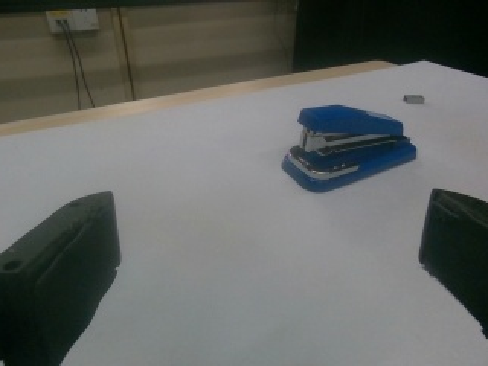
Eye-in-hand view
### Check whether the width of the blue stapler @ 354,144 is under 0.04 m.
nope

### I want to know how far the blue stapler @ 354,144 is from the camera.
299 mm

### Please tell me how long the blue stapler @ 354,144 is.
115 mm

